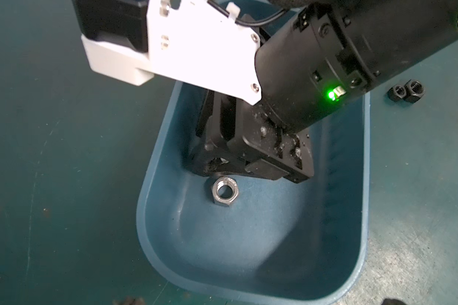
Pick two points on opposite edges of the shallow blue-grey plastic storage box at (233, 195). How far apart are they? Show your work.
Physical span ≈ 16.5 cm
Edge pixels: (141, 189), (368, 204)
Apparent span = √((368 - 141)² + (204 - 189)²) = 227 px
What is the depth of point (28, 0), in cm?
26.1
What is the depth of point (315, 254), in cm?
23.1
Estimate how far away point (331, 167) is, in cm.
25.1
